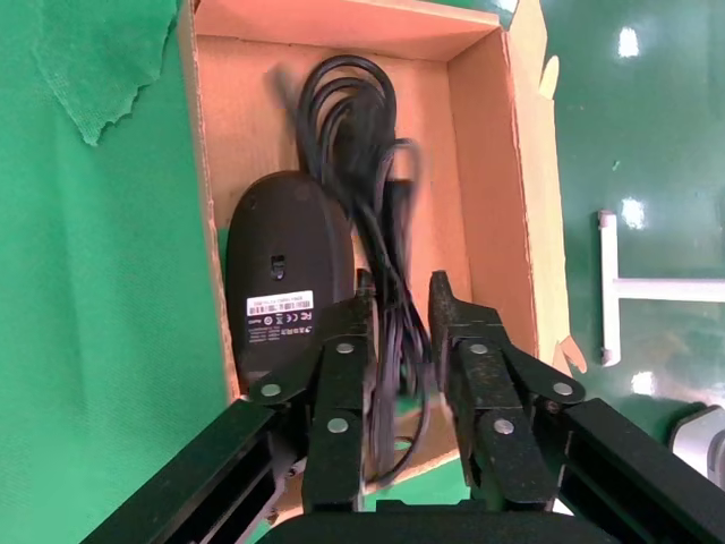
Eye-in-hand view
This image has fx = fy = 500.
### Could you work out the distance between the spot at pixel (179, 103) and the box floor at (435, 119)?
16.0 cm

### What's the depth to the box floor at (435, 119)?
32.5 cm

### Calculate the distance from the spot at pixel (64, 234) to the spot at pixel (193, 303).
6.5 cm

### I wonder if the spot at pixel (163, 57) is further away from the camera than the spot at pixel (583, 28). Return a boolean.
false

